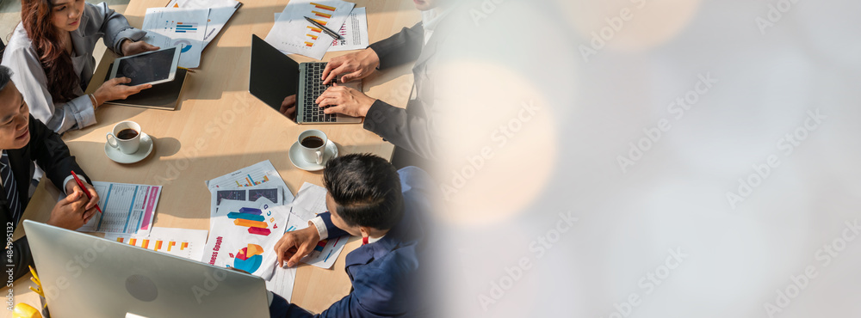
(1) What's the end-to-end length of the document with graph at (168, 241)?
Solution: I'd say 0.26 metres.
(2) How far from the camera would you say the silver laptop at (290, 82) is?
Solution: That's 1.88 metres.
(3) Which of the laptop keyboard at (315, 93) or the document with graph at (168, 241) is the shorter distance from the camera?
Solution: The nearer one is the document with graph.
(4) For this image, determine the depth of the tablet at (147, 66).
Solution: Estimated at 1.85 metres.
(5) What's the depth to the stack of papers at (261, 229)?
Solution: About 1.59 metres.
